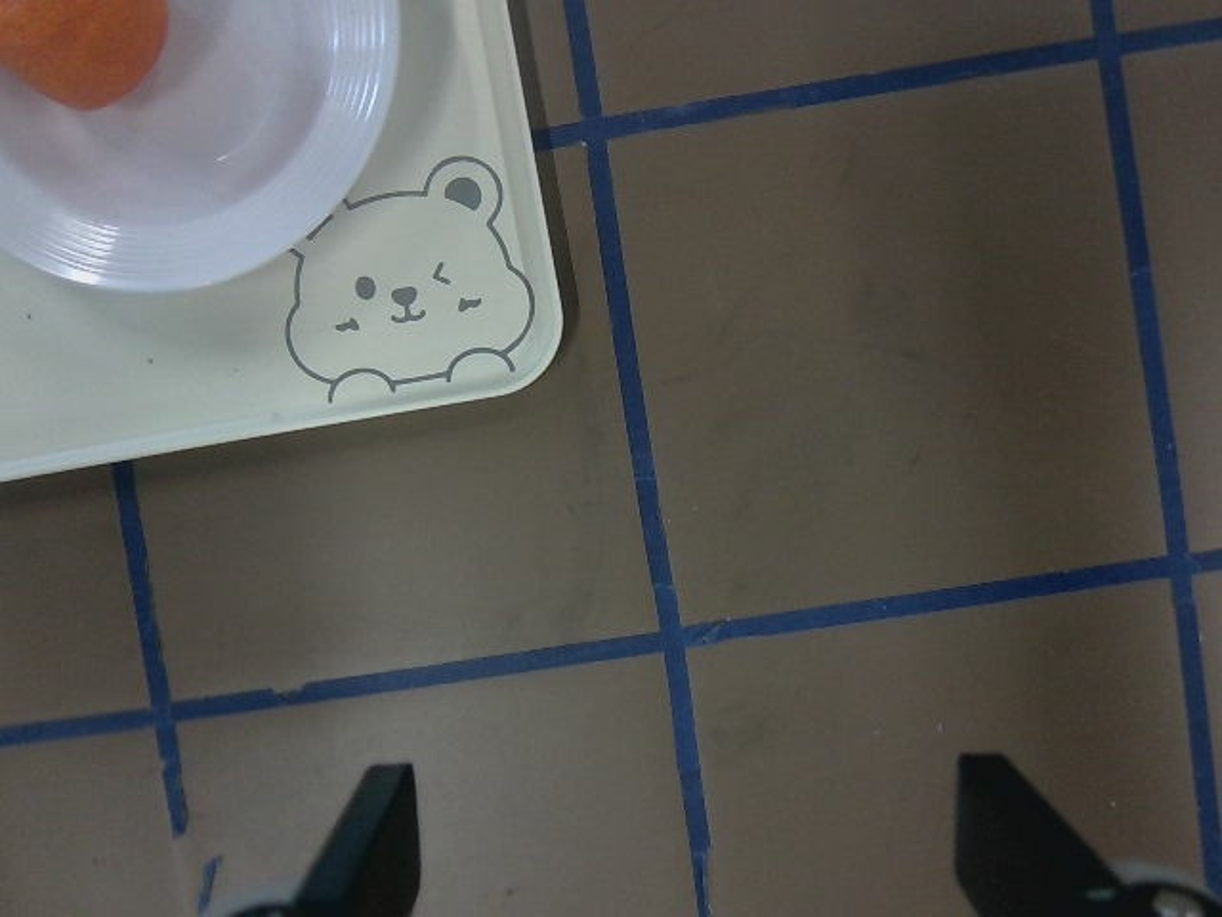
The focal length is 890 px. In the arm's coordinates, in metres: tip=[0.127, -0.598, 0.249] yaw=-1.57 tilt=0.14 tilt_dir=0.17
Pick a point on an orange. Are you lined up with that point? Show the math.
Orange: pixel (83, 52)
Spot straight below the gripper: (656, 594)
Gap right in the picture ≈ -0.240 m
Gap up in the picture ≈ 0.241 m
Picture right, in the arm's axes = (cos(yaw), sin(yaw)) = (cos(-1.57), sin(-1.57)) = (0.001, -1.000)
Picture up, in the arm's axes = (-sin(yaw), cos(yaw)) = (1.000, 0.001)
Move = gap right · picture right + gap up · picture up = -0.240 · (0.001, -1.000) + 0.241 · (1.000, 0.001) = (0.241, 0.240) m
Target = tip + move = (0.127, -0.598) + (0.241, 0.240) = (0.368, -0.358) m
Length of the move = √(0.241² + 0.240²) = 0.340 m
Lined up (within 0.02 m)? 0.340 ≥ 0.02, so no
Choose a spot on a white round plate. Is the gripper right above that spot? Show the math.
White round plate: pixel (180, 186)
Spot straight below the gripper: (656, 594)
Gap right in the picture ≈ -0.218 m
Gap up in the picture ≈ 0.196 m
Picture right, in the arm's axes = (cos(yaw), sin(yaw)) = (cos(-1.57), sin(-1.57)) = (0.001, -1.000)
Picture up, in the arm's axes = (-sin(yaw), cos(yaw)) = (1.000, 0.001)
Move = gap right · picture right + gap up · picture up = -0.218 · (0.001, -1.000) + 0.196 · (1.000, 0.001) = (0.196, 0.218) m
Target = tip + move = (0.127, -0.598) + (0.196, 0.218) = (0.323, -0.380) m
Length of the move = √(0.196² + 0.218²) = 0.293 m
Lined up (within 0.02 m)? 0.293 ≥ 0.02, so no
